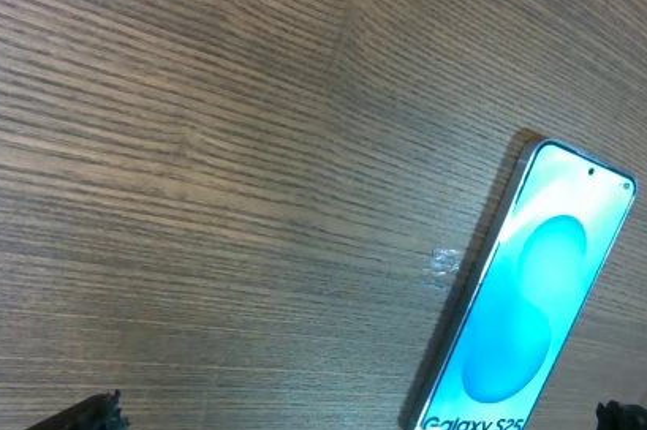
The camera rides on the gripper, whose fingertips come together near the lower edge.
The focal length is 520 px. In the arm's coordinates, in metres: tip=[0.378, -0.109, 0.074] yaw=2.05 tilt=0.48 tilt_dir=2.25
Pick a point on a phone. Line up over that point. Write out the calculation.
Phone: at (570, 195)
Where the gripper would land: (247, 260)
Error right in the picture ≈ 0.135 m
Error up in the picture ≈ 0.009 m
Picture right, in the arm's axes = (cos(yaw), sin(yaw)) = (cos(2.05), sin(2.05)) = (-0.461, 0.887)
Picture up, in the arm's axes = (-sin(yaw), cos(yaw)) = (-0.887, -0.461)
Move = error right × picture right + error up × picture up = 0.135 × (-0.461, 0.887) + 0.009 × (-0.887, -0.461) = (-0.070, 0.116) m
New position = tip + move = (0.378, -0.109) + (-0.070, 0.116) = (0.308, 0.007) m
Length of the move = √((-0.070)² + 0.116²) = 0.135 m
Lined up before the move (within 0.02 m)? 0.135 ≥ 0.02, so no
